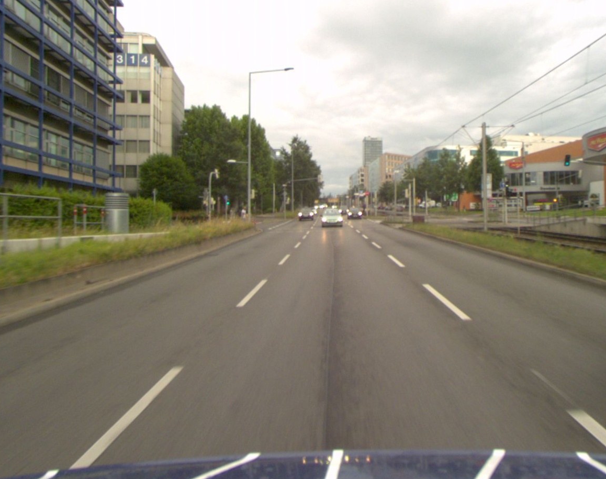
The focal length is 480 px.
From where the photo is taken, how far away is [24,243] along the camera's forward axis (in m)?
12.0

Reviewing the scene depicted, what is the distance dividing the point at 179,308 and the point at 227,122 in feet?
196

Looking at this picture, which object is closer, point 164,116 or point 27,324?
point 27,324

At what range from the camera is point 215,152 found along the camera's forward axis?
64124 mm

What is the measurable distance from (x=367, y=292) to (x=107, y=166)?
1328 inches

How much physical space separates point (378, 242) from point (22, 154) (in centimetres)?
2023

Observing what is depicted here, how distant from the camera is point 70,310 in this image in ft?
29.7

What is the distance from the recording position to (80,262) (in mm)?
10745

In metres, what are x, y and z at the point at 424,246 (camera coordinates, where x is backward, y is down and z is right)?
(-19.17, 0.26, 4.99)

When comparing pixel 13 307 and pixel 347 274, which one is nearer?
pixel 13 307

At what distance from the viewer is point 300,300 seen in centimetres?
889

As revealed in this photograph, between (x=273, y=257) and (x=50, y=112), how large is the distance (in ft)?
62.4

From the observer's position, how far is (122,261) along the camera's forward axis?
486 inches

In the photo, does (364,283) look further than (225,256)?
No

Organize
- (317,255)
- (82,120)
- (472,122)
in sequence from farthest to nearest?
(82,120) → (472,122) → (317,255)

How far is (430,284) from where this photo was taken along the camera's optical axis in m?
10.1

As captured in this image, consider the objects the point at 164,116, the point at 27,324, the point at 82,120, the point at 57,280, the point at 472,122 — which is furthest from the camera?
the point at 164,116

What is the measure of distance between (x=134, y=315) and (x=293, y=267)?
608 centimetres

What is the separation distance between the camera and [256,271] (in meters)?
13.4

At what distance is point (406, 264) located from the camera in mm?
13569

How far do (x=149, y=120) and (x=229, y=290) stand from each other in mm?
59406

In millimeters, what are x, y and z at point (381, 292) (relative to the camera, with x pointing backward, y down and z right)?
(-9305, 1023, 1563)

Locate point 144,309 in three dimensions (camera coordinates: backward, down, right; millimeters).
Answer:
(-8871, 1225, -2810)
